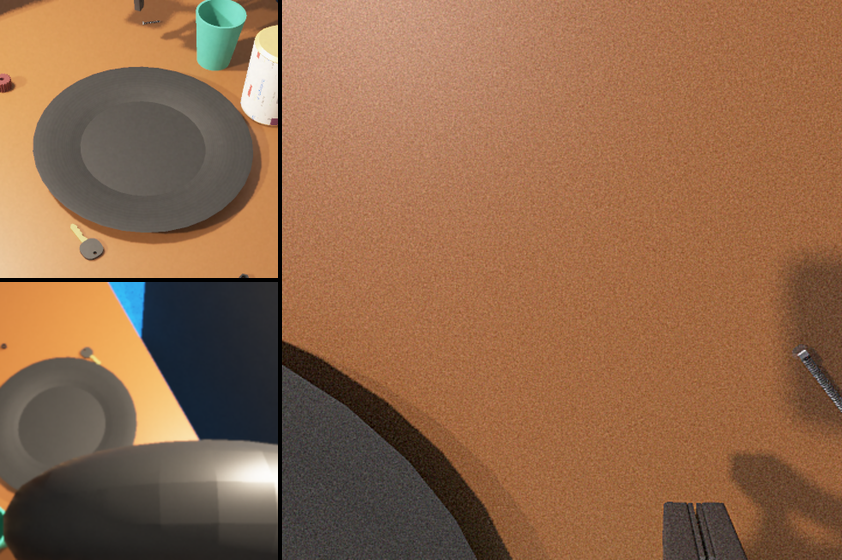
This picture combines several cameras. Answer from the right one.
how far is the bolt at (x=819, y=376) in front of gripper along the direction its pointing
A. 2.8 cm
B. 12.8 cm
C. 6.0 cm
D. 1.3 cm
C.
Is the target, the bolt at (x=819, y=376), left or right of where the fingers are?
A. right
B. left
A.
